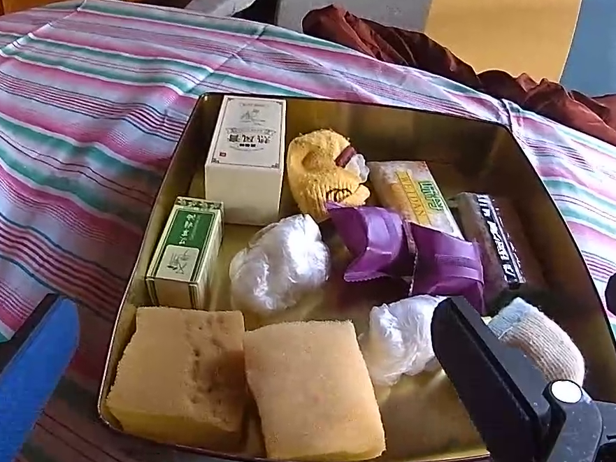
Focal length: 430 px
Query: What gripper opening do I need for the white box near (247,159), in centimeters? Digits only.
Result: 5.2
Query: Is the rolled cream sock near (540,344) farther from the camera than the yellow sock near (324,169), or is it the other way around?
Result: yellow sock
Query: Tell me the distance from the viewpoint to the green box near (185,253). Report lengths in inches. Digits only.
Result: 9.6
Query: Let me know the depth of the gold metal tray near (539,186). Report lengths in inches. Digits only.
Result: 11.1
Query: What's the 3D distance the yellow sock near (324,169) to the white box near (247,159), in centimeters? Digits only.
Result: 5.6
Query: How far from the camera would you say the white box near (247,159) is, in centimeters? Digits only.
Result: 28.6
